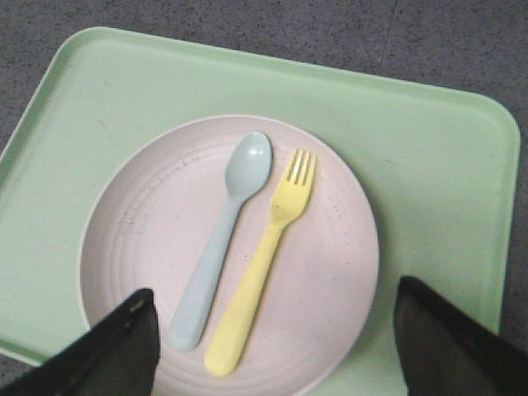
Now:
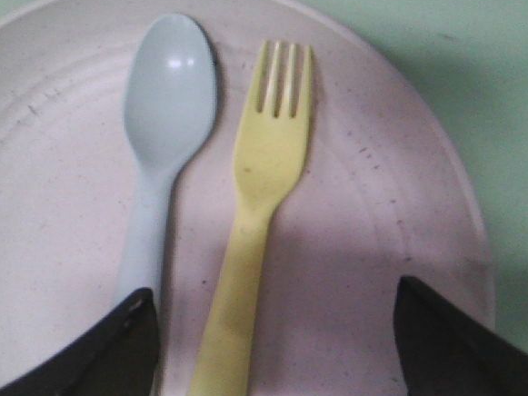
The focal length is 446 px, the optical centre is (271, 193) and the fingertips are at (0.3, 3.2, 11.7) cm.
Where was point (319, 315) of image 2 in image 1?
[299, 283]
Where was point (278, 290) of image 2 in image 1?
[280, 267]
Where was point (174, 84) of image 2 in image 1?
[251, 161]
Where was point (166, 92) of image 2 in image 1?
[246, 164]
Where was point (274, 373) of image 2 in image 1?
[270, 309]
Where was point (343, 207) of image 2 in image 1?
[321, 232]
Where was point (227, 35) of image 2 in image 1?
[279, 144]
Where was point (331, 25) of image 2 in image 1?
[325, 147]
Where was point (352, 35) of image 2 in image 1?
[334, 153]
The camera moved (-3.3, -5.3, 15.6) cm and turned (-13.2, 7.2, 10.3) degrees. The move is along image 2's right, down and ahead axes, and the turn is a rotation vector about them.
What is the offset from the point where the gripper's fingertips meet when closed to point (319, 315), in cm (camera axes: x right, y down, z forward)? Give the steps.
In image 1: (299, 283)
Lens distortion: small
With the camera's turn undone = (299, 283) rotated by (13.2, -7.2, -10.3) degrees = (249, 178)
Disparity in y = 178 - 315 = -137 px
Pixels from centre = 178 - 193 = -15 px
Depth = (focal length · move down - pixels from centre · move ahead) / disparity = (446 · (-5.3) - (-15) · 15.6) / (-137) = (-2363.8 - (-234)) / (-137) = -2129.8 / (-137) = 15.5 cm
Right of the camera = (x - centre x) · depth / focal length = (319 - 271) · 15.5 / 446 = 1.7 cm
Down from the camera = (y - centre y) · depth / focal length = (315 - 193) · 15.5 / 446 = 4.2 cm
From the fingertips = (right, down, depth) - fingertips = (1.7, 4.2, 15.5) - (0.3, 3.2, 11.7) = (1.4, 1.0, 3.8) cm
Between the fingers? no
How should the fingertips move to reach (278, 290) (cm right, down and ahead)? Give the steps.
In image 1: (280, 267)
Lens distortion: small
With the camera's turn undone = (280, 267) rotated by (13.2, -7.2, -10.3) degrees = (228, 166)
Disparity in y = 166 - 290 = -124 px
Pixels from centre = 166 - 193 = -27 px
Depth = (focal length · move down - pixels from centre · move ahead) / disparity = (446 · (-5.3) - (-27) · 15.6) / (-124) = (-2363.8 - (-421.2)) / (-124) = -1942.6 / (-124) = 15.7 cm
Right of the camera = (x - centre x) · depth / focal length = (278 - 271) · 15.7 / 446 = 0.2 cm
Down from the camera = (y - centre y) · depth / focal length = (290 - 193) · 15.7 / 446 = 3.4 cm
From the fingertips = (right, down, depth) - fingertips = (0.2, 3.4, 15.7) - (0.3, 3.2, 11.7) = (-0.1, 0.2, 4.0) cm
Between the fingers? no
